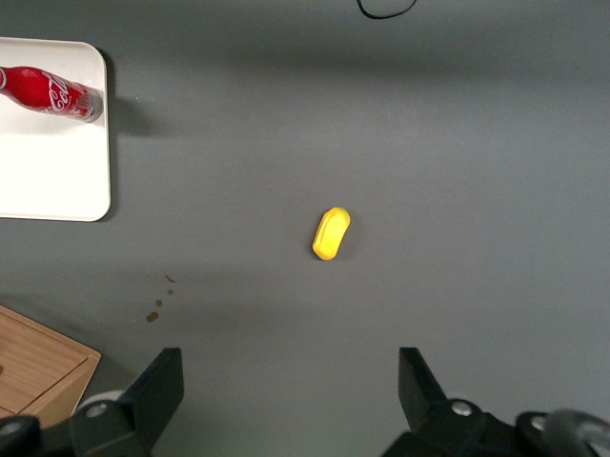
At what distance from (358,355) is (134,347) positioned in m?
0.378

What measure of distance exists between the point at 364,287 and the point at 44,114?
56.8 cm

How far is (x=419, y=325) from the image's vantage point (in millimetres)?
616

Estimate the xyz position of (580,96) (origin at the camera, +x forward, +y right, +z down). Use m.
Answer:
(0.568, 0.424, -0.207)

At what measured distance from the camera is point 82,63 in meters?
0.547

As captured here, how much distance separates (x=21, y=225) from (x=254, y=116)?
16.18 inches

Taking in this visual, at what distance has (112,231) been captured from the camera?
0.585m

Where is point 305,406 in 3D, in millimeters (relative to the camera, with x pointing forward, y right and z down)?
(634, -7, 308)

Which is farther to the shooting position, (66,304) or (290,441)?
(290,441)

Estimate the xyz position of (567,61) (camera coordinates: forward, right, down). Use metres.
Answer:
(0.560, 0.398, -0.259)

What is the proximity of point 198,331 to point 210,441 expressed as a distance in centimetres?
20.4

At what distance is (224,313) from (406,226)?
33.1 cm

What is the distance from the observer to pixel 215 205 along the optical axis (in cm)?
58.2

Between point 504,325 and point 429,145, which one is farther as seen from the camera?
point 504,325

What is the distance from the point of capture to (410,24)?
1.801 feet

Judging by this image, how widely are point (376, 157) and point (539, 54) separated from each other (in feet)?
0.963

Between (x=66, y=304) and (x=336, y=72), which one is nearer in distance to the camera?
(x=336, y=72)

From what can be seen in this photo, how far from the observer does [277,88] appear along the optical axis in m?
0.558

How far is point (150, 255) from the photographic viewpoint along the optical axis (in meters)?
0.592

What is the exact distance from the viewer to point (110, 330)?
1.997 ft

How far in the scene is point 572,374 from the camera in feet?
2.084
